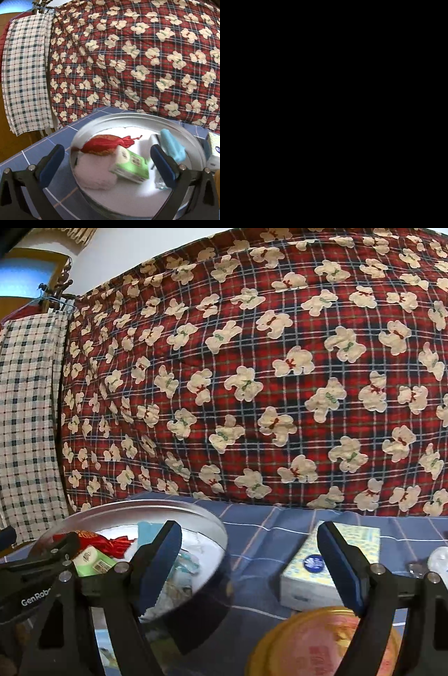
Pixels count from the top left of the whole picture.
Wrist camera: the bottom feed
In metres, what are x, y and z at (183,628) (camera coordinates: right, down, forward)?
(-0.036, 0.135, 0.125)

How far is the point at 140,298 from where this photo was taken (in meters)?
0.500

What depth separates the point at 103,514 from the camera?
12.61 inches

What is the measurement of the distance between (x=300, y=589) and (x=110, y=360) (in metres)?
0.719

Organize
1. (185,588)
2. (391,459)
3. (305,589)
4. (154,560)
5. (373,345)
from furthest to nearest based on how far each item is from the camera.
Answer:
(391,459)
(373,345)
(185,588)
(305,589)
(154,560)

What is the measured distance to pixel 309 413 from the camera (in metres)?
0.367

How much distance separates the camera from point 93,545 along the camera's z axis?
229 mm

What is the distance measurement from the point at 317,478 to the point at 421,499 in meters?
0.255

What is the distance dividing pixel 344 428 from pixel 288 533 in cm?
21.6

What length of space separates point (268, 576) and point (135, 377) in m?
0.543

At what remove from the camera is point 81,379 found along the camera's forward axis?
0.676 m

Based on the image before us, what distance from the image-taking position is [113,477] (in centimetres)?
66.3

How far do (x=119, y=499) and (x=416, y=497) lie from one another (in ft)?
2.773

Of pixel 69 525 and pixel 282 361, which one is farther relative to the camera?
pixel 282 361

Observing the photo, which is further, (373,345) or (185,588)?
(373,345)

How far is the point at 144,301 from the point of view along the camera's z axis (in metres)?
0.500

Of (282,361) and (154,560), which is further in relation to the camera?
(282,361)

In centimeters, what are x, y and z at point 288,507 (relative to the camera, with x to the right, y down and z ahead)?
(13.6, 11.7, 43.0)

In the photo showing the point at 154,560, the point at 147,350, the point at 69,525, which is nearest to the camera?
the point at 154,560

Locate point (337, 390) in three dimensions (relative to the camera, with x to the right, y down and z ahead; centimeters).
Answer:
(20.0, -11.4, 33.7)

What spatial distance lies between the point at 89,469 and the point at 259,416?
0.664 meters

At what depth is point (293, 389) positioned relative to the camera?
0.368 meters

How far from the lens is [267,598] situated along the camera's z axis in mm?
194
